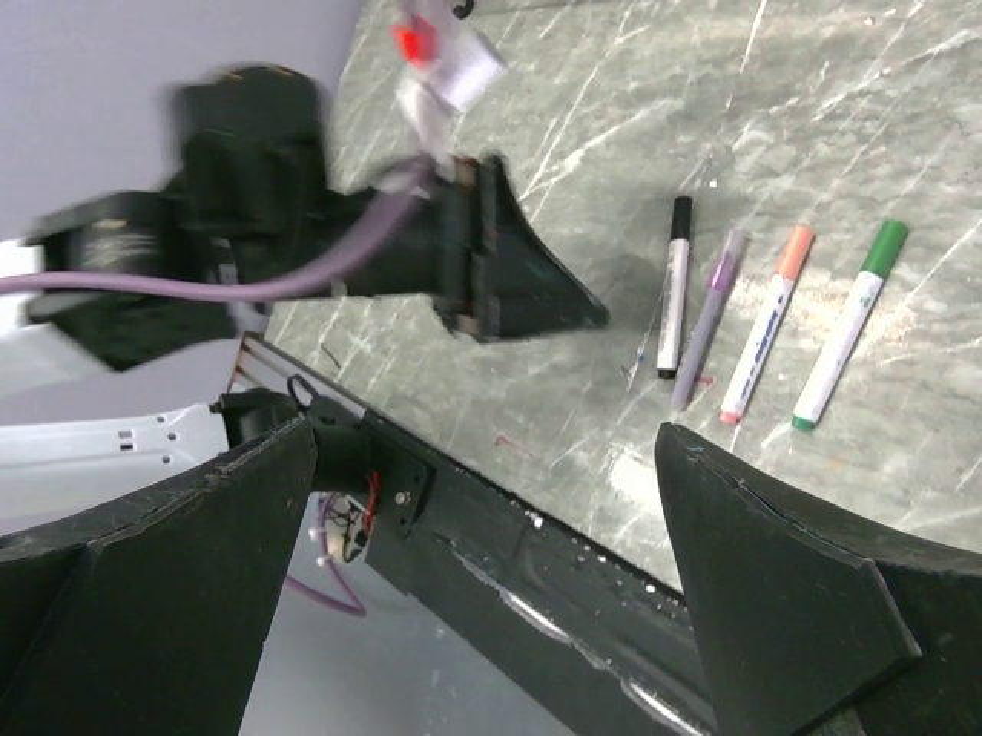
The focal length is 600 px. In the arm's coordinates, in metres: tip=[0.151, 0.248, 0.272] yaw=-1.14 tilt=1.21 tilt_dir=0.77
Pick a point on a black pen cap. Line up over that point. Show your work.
Black pen cap: at (683, 203)
Going straight down, the gripper lands at: (801, 467)
Error right in the image: about -0.054 m
Error up in the image: about 0.175 m
Image right, in the arm's axes = (cos(yaw), sin(yaw)) = (cos(-1.14), sin(-1.14)) = (0.418, -0.909)
Image up, in the arm's axes = (-sin(yaw), cos(yaw)) = (0.909, 0.418)
Move = error right * image right + error up * image up = -0.054 * (0.418, -0.909) + 0.175 * (0.909, 0.418) = (0.137, 0.122) m
Goal = tip + move = (0.151, 0.248) + (0.137, 0.122) = (0.288, 0.370) m
Length of the move = sqrt(0.137^2 + 0.122^2) = 0.183 m
Lined up before moving (within 0.02 m)? 0.183 >= 0.02, so no
